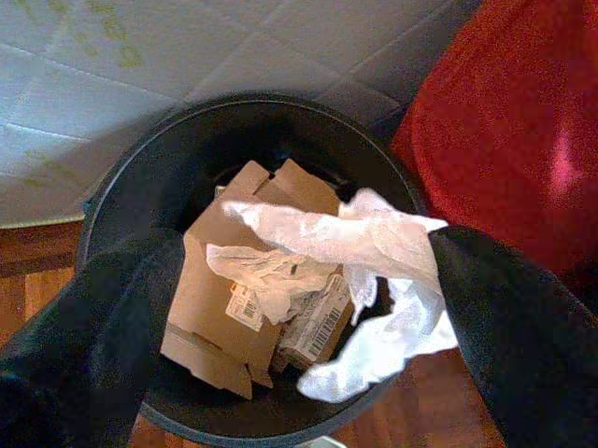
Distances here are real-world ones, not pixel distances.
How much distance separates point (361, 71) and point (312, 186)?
0.112m

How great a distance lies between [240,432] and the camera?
0.864 feet

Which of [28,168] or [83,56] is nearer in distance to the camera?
[83,56]

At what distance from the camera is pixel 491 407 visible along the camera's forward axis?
0.074 m

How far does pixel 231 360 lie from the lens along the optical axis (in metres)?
0.344

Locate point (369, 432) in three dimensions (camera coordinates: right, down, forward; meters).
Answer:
(0.100, 0.291, 0.505)

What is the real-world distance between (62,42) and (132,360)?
0.740ft

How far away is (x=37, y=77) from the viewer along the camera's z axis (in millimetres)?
243

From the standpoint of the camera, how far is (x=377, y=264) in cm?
10.8

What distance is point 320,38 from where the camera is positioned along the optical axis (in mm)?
264

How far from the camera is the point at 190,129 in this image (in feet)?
1.047

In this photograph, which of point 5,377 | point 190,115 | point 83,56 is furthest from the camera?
point 190,115

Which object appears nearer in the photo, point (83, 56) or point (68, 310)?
point (68, 310)

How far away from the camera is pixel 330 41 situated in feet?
0.884

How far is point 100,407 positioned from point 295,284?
0.298 meters

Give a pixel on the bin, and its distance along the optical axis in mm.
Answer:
(141, 187), 323 mm

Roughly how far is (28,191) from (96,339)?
0.467 m

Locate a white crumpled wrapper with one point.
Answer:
(374,253)

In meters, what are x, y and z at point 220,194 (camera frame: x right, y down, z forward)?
(-0.073, -0.025, 0.358)
